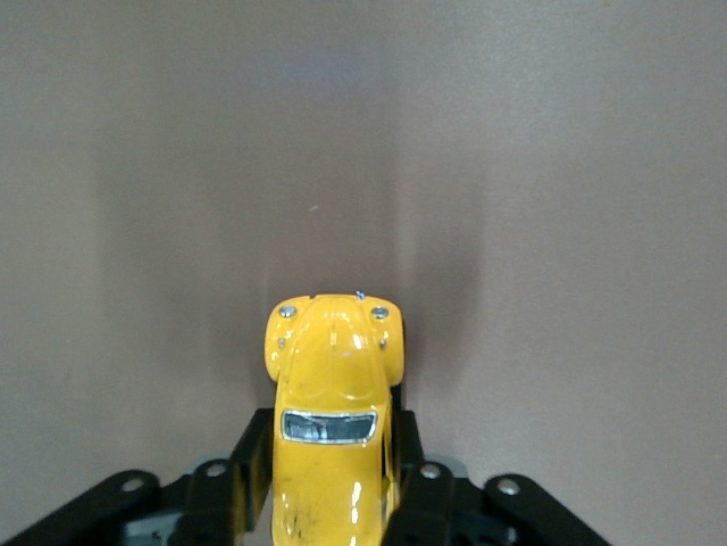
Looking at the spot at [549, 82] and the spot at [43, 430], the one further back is the spot at [43, 430].
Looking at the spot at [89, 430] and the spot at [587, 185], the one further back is the spot at [89, 430].
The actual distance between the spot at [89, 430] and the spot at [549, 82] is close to 8.2 inches.
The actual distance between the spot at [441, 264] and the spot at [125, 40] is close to 5.3 inches.
